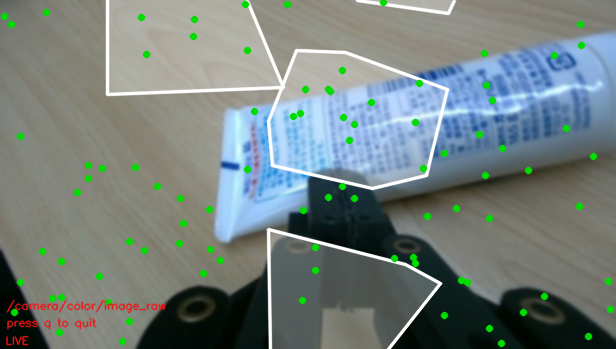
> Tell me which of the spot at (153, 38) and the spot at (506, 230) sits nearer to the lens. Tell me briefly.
The nearer one is the spot at (506, 230).
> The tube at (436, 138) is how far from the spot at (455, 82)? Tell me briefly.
Best guess: 2.0 cm.
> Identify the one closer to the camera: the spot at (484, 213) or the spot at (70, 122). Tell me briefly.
I'd say the spot at (484, 213).
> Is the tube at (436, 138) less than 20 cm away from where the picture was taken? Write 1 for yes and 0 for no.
1
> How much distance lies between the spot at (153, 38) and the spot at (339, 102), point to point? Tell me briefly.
Approximately 14.0 cm.
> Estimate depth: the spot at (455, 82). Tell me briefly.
About 10.3 cm.
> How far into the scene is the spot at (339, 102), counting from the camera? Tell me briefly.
12.0 cm or so.
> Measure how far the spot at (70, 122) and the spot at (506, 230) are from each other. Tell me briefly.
It comes to 21.5 cm.
